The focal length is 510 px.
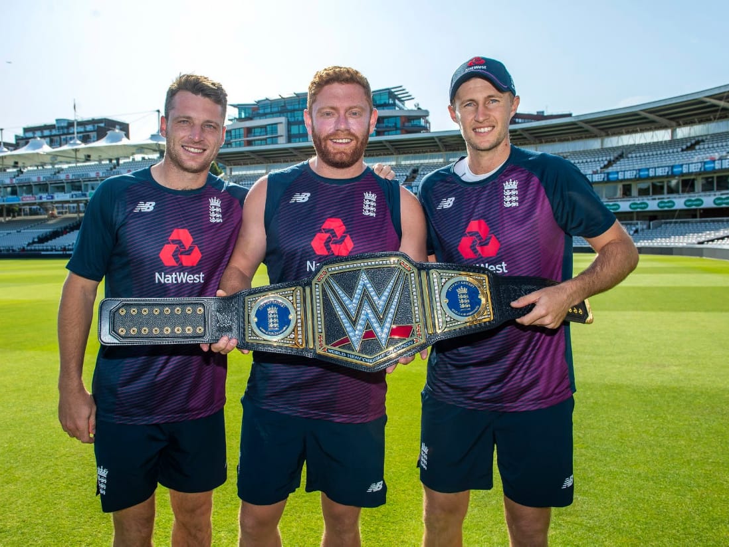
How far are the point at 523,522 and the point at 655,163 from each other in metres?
47.8

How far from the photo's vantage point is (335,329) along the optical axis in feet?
7.13

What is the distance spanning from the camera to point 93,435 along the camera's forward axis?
8.32 feet

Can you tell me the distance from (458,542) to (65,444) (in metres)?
3.31

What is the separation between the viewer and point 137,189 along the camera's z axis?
2670mm

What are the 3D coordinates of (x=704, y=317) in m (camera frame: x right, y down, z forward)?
(6.26, 0.81, 9.66)

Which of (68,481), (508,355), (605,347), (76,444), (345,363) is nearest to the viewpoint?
(345,363)

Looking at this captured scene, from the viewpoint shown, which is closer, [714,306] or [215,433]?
[215,433]

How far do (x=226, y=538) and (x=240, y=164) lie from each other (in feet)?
198

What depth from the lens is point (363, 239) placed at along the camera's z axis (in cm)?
260

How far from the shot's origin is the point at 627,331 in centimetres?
855

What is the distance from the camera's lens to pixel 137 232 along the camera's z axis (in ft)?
8.52

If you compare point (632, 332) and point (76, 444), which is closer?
point (76, 444)

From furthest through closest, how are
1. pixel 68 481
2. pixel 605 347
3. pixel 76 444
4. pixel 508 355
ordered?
pixel 605 347 > pixel 76 444 > pixel 68 481 > pixel 508 355

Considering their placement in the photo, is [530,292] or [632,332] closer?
[530,292]

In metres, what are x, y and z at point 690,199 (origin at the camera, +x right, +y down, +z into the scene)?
(25.30, -5.74, 40.70)

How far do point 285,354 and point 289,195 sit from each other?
83 centimetres

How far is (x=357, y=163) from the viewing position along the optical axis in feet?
8.90

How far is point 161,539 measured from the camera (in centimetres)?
294

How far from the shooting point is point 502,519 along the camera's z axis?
3136 millimetres

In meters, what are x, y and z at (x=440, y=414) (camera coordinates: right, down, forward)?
(0.38, 0.70, 2.58)

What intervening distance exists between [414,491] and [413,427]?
43.8 inches

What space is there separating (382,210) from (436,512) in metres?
1.54
